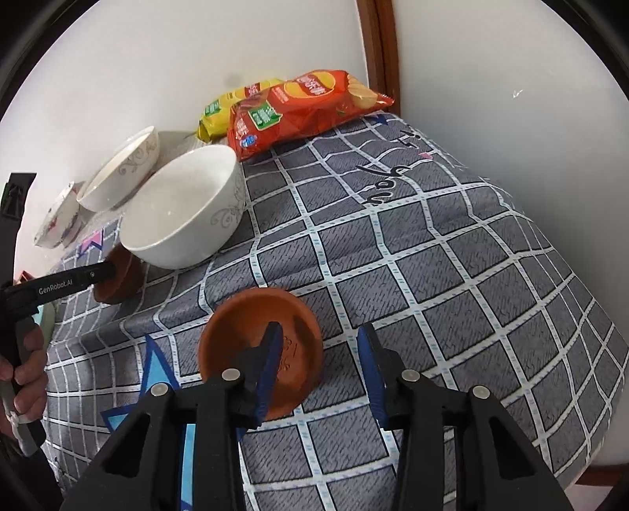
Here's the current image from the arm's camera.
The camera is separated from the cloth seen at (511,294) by 5 inches.
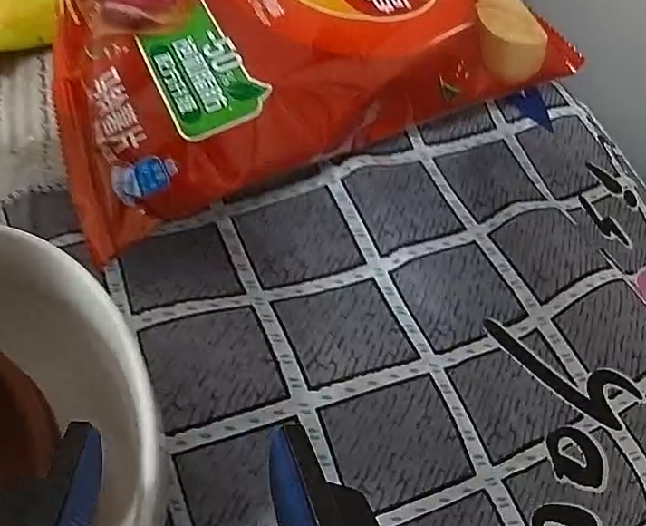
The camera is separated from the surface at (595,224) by 8 inches.
